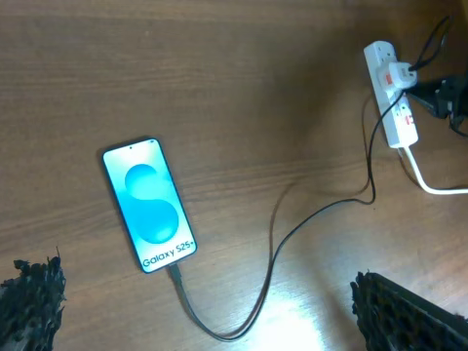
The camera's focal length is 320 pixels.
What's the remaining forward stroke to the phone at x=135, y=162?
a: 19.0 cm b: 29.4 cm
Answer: b: 29.4 cm
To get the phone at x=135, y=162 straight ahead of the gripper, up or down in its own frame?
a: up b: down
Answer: b: down
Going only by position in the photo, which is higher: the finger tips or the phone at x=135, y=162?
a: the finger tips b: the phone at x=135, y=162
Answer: b: the phone at x=135, y=162
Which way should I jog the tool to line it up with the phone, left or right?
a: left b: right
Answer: a: left
